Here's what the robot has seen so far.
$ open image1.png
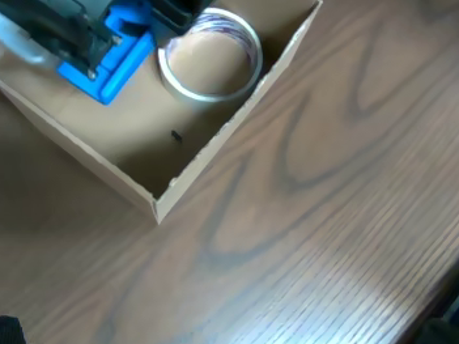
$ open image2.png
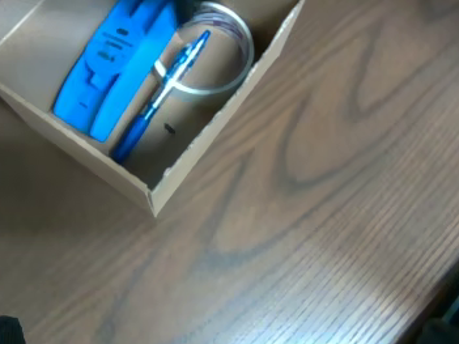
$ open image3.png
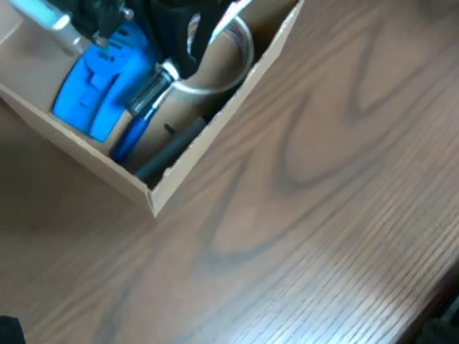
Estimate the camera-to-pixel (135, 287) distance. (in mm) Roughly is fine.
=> 338
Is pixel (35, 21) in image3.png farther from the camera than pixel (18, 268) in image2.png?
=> nope
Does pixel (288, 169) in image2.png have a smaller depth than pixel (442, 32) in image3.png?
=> yep
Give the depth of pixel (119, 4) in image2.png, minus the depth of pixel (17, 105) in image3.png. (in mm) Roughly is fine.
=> 84
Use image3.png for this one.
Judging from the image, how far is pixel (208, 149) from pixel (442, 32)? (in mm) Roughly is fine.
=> 267
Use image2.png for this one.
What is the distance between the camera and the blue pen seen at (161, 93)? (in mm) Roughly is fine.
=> 360
